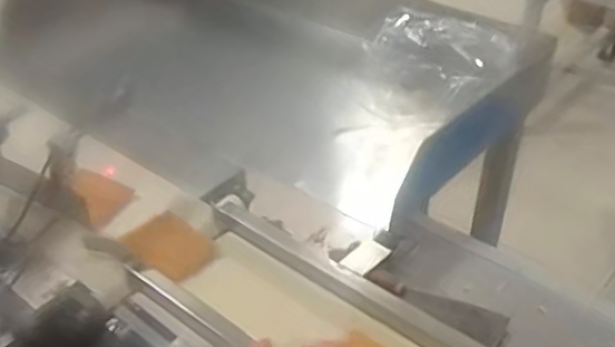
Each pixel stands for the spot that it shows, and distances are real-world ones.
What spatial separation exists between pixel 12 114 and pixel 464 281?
0.540 metres

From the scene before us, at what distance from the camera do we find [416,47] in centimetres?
94.7

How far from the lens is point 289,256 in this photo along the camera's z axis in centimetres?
71.7

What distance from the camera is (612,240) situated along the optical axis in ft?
6.758

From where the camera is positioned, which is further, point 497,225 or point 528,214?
point 528,214

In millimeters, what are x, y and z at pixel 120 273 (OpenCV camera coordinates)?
(-197, 106, 709)

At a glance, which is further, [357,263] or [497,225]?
[497,225]

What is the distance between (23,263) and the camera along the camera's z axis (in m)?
0.729

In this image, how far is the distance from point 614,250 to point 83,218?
68.69 inches

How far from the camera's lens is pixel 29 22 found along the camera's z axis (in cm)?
104.7

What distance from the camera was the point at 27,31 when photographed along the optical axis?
3.402 ft

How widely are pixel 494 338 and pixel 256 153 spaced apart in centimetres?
43.3

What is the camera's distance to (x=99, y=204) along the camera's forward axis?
0.769 meters

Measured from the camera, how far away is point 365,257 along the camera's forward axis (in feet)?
2.278

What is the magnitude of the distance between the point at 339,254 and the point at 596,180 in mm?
1823

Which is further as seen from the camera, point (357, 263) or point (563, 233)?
point (563, 233)

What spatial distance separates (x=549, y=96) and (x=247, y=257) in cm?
234.4

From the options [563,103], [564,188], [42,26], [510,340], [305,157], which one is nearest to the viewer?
[510,340]

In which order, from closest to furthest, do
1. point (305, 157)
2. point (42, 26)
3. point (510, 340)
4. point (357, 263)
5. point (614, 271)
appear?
point (510, 340) → point (357, 263) → point (305, 157) → point (42, 26) → point (614, 271)

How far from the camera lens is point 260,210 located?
83.0cm

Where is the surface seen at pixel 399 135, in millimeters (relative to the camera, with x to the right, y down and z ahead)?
(135, -55, 986)

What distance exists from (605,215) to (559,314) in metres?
1.652

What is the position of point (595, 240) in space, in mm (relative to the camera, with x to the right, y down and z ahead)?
(867, 201, 2032)
